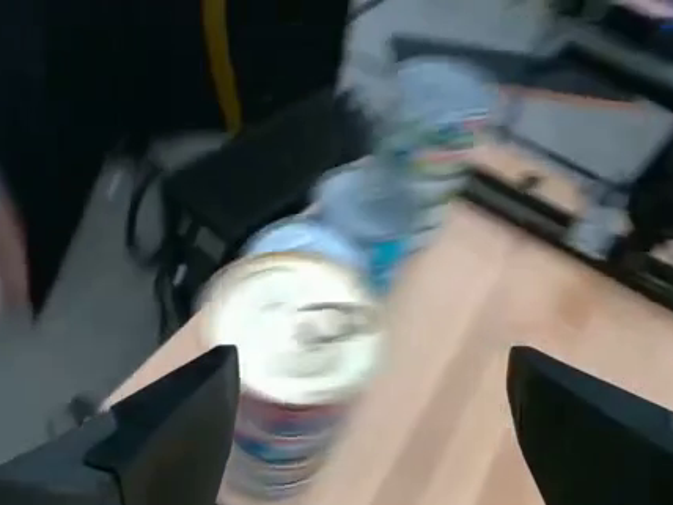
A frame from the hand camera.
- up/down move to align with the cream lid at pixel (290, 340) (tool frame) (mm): down by 82
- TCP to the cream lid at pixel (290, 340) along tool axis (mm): 187
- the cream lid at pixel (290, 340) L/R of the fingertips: left
